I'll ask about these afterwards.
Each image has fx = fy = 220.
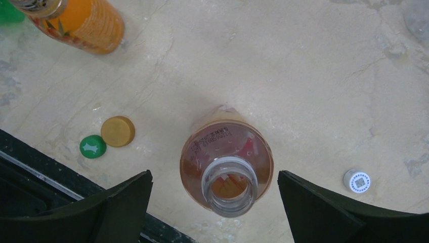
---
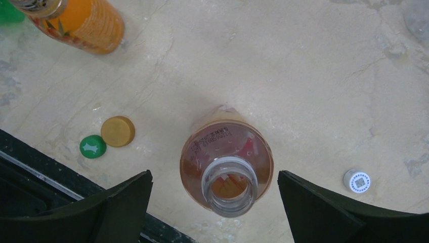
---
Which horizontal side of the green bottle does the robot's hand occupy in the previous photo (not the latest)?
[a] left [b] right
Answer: b
